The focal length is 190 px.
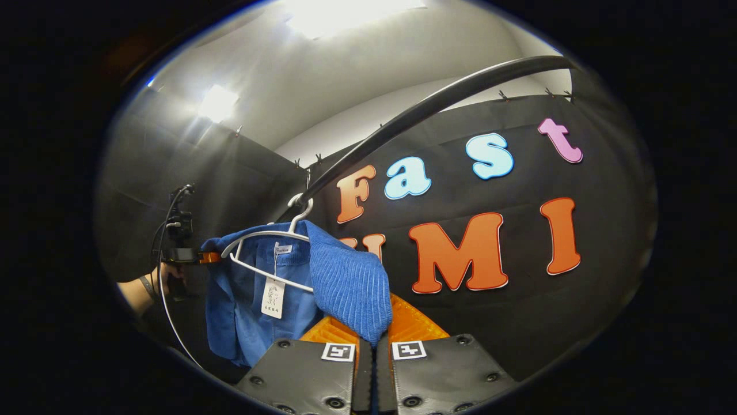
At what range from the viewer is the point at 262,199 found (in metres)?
1.033

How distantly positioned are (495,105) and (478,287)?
1033 mm

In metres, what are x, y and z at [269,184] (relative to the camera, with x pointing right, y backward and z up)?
(-0.671, -1.091, 0.210)

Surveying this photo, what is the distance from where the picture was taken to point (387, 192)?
3.068 ft

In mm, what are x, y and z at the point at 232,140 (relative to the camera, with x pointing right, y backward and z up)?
(-891, -859, 524)

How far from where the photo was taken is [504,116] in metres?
0.629

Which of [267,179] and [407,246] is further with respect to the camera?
[267,179]

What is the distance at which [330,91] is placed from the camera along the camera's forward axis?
173.9cm

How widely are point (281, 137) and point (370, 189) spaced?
2211 mm

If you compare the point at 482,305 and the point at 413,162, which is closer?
the point at 482,305

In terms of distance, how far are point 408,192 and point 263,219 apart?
871mm

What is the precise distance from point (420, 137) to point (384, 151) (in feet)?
0.764

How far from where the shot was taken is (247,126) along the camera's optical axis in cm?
193.6

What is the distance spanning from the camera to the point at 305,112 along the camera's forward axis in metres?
1.991

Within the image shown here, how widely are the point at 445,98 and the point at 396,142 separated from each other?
95.8 cm

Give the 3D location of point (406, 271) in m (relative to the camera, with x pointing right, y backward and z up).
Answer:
(0.155, -0.742, -0.289)

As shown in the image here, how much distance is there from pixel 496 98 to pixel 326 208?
139.8 centimetres

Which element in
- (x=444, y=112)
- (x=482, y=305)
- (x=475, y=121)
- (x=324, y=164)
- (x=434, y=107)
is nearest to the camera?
(x=434, y=107)

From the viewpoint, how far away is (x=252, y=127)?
199.0 centimetres

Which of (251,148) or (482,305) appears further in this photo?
(251,148)

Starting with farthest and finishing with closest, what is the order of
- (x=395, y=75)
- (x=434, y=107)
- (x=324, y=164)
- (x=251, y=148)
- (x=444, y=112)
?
(x=395, y=75) → (x=324, y=164) → (x=251, y=148) → (x=444, y=112) → (x=434, y=107)

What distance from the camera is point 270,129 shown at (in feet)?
7.005

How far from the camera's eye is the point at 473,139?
0.716 metres
